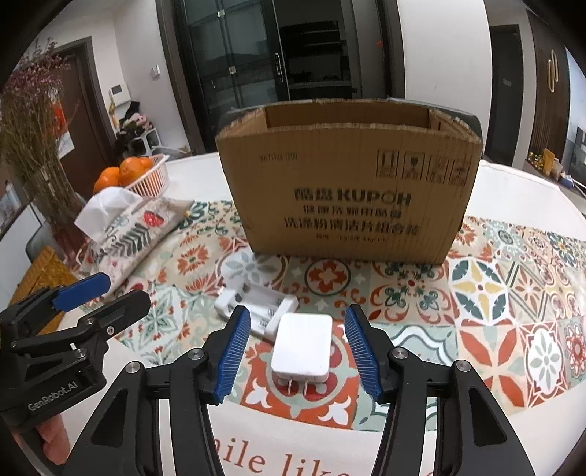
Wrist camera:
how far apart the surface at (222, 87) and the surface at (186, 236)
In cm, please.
150.2
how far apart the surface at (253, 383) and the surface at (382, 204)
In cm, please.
18.8
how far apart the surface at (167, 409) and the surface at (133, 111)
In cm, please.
213.2
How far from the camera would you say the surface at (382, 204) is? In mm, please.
181
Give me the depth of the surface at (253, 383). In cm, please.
16.5
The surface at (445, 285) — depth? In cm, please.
20.2
